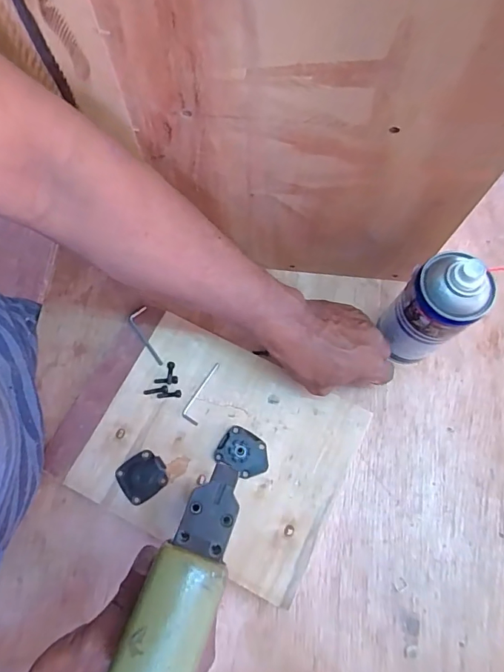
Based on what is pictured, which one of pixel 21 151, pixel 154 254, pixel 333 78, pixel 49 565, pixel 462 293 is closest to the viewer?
pixel 21 151

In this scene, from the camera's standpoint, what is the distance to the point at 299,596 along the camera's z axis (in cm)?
43.7

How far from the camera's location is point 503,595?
1.435ft

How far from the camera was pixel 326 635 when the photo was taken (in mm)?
428

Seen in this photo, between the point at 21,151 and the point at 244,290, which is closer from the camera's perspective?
the point at 21,151

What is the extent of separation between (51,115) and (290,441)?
0.352m

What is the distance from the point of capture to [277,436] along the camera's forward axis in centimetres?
47.4

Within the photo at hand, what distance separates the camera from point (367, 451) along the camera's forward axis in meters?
0.478

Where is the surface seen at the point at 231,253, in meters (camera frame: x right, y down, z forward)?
(-0.016, -0.065, 0.360)

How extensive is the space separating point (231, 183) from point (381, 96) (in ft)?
0.463

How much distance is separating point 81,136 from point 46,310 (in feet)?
0.988

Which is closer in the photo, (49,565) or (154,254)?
(154,254)

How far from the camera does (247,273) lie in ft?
1.209

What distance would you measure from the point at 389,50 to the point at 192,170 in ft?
0.570

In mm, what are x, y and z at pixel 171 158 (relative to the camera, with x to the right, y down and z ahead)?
(-64, -141, 362)

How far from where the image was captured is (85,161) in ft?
0.889

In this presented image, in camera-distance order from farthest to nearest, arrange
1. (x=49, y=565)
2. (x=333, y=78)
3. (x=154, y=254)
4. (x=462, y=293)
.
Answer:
(x=49, y=565) > (x=462, y=293) > (x=154, y=254) > (x=333, y=78)

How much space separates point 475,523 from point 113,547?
0.357 m

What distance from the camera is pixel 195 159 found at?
361 mm

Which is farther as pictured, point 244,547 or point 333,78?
point 244,547

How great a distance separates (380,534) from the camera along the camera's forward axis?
0.453 metres

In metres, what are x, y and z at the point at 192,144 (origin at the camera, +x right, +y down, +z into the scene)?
(-0.045, -0.145, 0.345)

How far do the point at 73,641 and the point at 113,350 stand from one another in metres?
0.282
